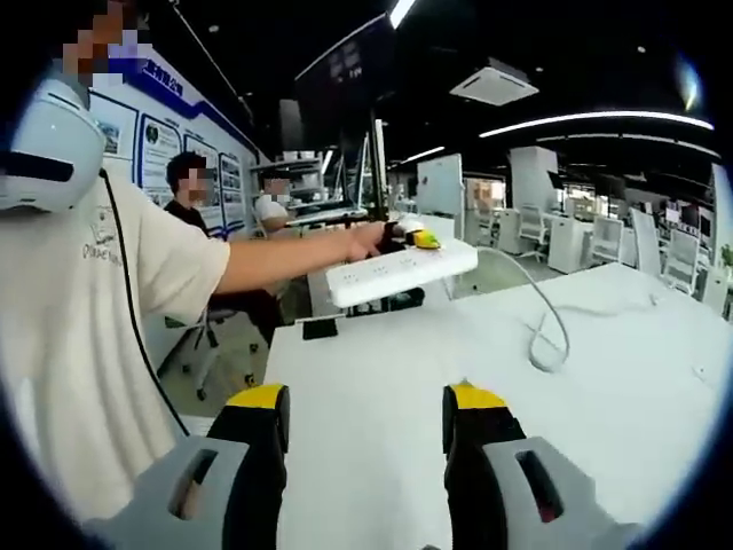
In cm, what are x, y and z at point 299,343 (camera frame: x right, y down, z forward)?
(-9.1, 8.8, 31.6)

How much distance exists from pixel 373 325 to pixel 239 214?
13.054ft

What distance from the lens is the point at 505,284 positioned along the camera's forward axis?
2.369 metres

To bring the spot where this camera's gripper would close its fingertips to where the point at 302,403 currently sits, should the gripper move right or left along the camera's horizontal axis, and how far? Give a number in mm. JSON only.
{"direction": "left", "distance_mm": 73}

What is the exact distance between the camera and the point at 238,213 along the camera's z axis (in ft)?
11.358

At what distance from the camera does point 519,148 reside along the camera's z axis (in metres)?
4.392

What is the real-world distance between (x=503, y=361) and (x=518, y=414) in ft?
0.272

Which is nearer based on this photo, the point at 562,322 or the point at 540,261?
the point at 562,322

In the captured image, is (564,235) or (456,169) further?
(564,235)

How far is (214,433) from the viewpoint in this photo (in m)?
0.060

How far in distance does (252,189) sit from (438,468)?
5.254m

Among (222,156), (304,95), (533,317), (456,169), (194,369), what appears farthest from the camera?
(222,156)

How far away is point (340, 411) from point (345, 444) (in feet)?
0.124

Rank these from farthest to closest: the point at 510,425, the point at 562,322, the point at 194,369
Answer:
the point at 194,369
the point at 562,322
the point at 510,425

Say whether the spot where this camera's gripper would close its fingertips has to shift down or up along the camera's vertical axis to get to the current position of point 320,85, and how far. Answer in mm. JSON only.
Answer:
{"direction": "up", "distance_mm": 853}

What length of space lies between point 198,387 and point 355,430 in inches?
53.69

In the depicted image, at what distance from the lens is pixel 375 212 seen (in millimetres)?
896

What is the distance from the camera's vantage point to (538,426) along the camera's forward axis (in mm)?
144

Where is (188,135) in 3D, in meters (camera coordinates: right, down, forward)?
(-1.796, -1.453, 1.621)

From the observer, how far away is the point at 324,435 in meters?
0.174

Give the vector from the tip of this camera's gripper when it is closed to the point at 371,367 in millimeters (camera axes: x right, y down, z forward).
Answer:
(-4, 45, 136)

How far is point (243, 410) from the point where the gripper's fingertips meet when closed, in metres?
0.079

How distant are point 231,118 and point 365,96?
3567 millimetres

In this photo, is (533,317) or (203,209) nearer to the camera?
(533,317)

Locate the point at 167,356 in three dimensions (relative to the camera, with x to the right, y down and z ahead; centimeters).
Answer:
(-153.6, 60.5, 133.3)

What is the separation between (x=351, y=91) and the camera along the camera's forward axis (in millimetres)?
667

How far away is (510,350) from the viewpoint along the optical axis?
257mm
